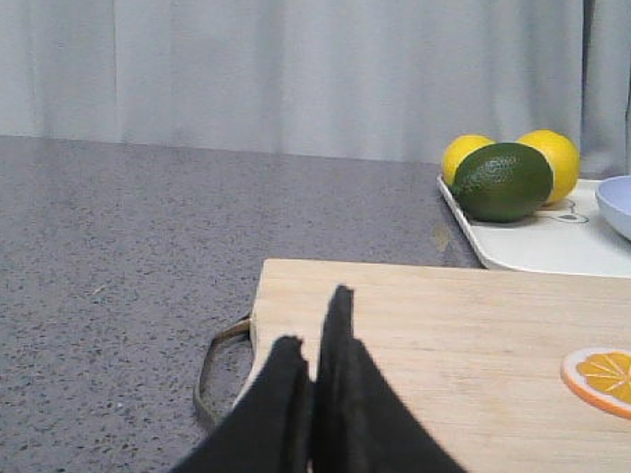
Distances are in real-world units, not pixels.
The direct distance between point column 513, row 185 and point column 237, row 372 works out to 303 millimetres.
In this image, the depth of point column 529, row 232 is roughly 545 millimetres.
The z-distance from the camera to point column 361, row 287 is 384 millimetres.
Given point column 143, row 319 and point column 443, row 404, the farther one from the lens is point column 143, row 319.
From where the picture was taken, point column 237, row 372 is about 319 millimetres away.
